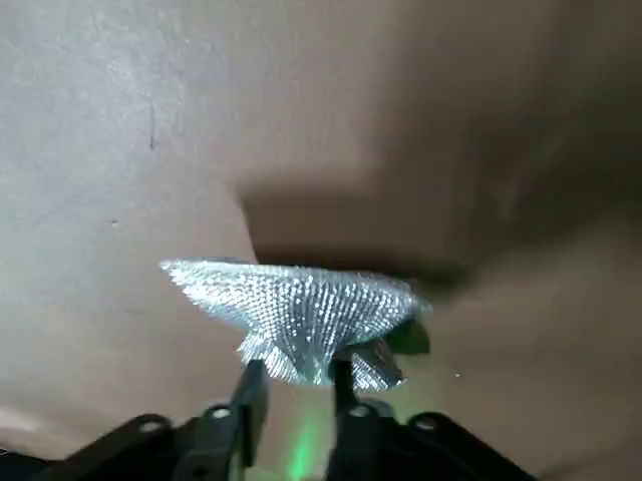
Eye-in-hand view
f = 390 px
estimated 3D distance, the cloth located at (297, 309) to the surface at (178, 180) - 2.4 in
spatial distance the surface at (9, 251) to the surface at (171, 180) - 4.8 in
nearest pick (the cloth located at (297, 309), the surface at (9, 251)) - the cloth located at (297, 309)
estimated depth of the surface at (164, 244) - 6.6 in
